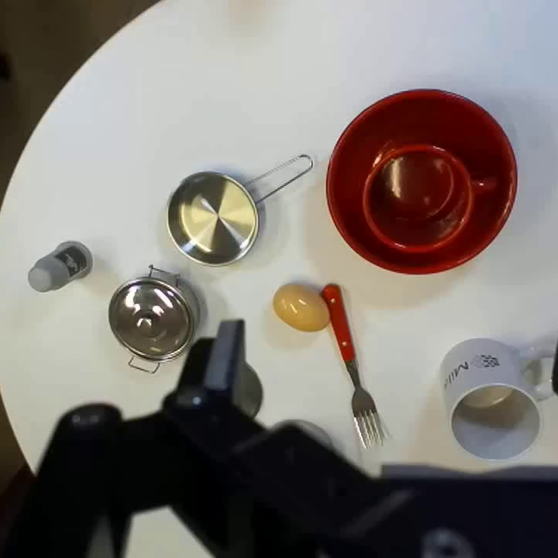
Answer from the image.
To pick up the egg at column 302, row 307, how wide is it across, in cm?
4.3 centimeters.

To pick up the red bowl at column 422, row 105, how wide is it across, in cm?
16.2 centimeters.

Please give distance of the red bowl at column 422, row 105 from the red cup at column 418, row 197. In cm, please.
9.0 centimeters.

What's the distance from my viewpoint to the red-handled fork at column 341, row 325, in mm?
597 millimeters.

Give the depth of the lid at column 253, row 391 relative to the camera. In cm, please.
65.0 centimeters.

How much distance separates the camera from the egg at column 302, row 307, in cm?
57.1 centimeters.

